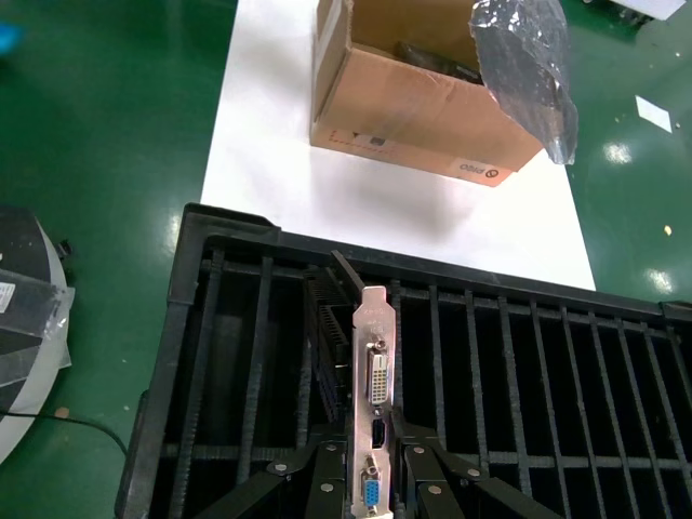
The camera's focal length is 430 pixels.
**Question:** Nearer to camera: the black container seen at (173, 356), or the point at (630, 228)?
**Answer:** black container seen at (173, 356)

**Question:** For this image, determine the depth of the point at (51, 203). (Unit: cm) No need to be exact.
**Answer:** 108

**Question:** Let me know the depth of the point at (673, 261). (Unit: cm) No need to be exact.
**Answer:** 195

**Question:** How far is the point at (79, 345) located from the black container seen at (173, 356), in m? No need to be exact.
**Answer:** 0.86

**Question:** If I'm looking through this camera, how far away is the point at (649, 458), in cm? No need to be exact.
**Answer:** 41

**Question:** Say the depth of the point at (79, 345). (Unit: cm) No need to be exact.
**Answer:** 98

